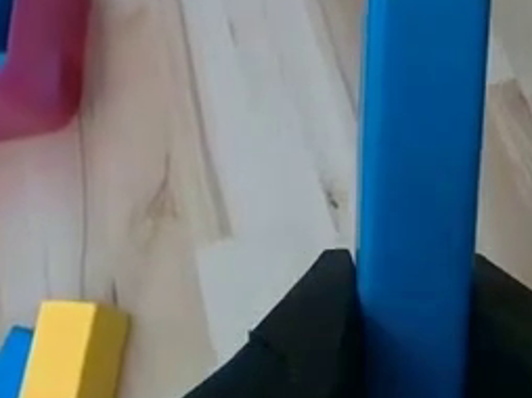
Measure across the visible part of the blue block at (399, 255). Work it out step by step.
Physical size ≈ 1.5 cm
Opposite edges: (357, 253), (472, 260)
Size in pixels = √((472 − 357)² + (260 − 253)²) = 115 px
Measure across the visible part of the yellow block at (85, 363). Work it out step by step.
Physical size ≈ 4.0 cm
Opposite edges: (29, 353), (118, 369)
Size in pixels = √((118 − 29)² + (369 − 353)²) = 90 px
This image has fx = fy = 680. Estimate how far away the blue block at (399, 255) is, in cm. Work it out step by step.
Depth = focal length × physical size / size in pixels = 680 × 1.5 / 115 = 8.9 cm
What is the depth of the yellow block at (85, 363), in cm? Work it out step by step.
Depth = focal length × physical size / size in pixels = 680 × 4.0 / 90 = 30.2 cm
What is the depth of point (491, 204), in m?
0.310
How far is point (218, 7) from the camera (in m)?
0.391
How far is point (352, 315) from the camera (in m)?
0.082
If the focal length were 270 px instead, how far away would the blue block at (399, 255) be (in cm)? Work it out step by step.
Depth = focal length × physical size / size in pixels = 270 × 1.5 / 115 = 3.5 cm
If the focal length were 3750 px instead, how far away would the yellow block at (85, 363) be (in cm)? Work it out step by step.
Depth = focal length × physical size / size in pixels = 3750 × 4.0 / 90 = 166.7 cm
